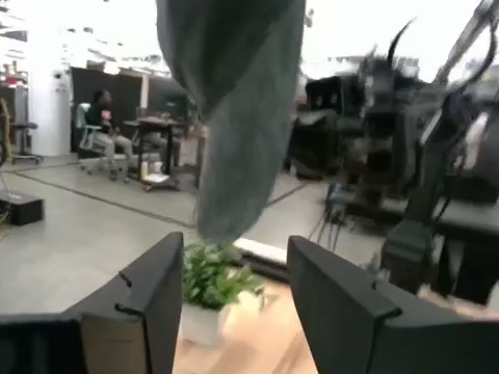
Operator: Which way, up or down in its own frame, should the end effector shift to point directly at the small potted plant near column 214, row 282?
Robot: down
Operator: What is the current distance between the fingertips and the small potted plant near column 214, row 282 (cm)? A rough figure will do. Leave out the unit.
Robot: 39
